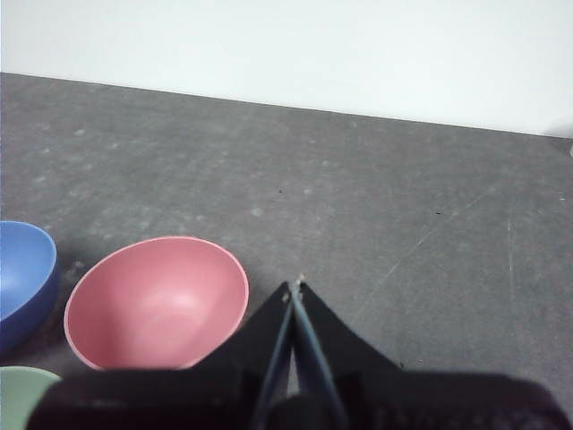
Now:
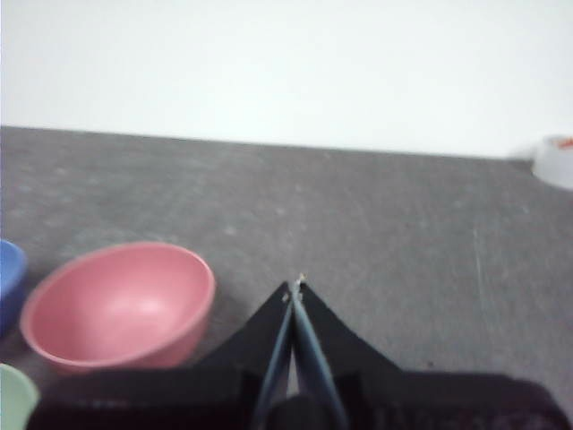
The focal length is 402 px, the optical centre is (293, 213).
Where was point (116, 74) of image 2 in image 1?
[134, 24]
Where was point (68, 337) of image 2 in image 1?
[105, 333]
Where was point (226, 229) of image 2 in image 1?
[253, 210]
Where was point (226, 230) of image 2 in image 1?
[253, 211]
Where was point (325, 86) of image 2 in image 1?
[358, 48]
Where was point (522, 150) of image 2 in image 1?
[561, 128]
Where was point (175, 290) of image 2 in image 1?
[207, 285]
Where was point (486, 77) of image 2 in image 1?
[535, 48]
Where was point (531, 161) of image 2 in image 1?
[569, 140]
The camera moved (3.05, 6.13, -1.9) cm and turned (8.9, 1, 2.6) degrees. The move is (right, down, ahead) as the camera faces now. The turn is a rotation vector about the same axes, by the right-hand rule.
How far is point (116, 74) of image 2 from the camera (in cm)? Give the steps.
Same point in image 1: (134, 24)
Lens distortion: small
Corrected for the turn = (134, 24) rotated by (-8.9, -1, -2.6) degrees = (128, 102)
Shift in y = 102 − 74 = 28 px
Pixels from centre = 102 − 213 = -111 px
Depth = (focal length × move down − pixels from centre × move ahead) ÷ shift = (402 × 6.13 − (-111) × (-1.9)) ÷ 28 = (2464.26 − 210.9) ÷ 28 = 2253.36 ÷ 28 = 80.5 cm
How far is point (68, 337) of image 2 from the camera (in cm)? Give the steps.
Same point in image 1: (105, 333)
Lens distortion: small
Corrected for the turn = (105, 333) rotated by (-8.9, -1, -2.6) degrees = (92, 416)
Shift in y = 416 − 337 = 79 px
Pixels from centre = 416 − 213 = 203 px
Depth = (focal length × move down − pixels from centre × move ahead) ÷ shift = (402 × 6.13 − 203 × (-1.9)) ÷ 79 = (2464.26 − (-385.7)) ÷ 79 = 2849.96 ÷ 79 = 36.1 cm
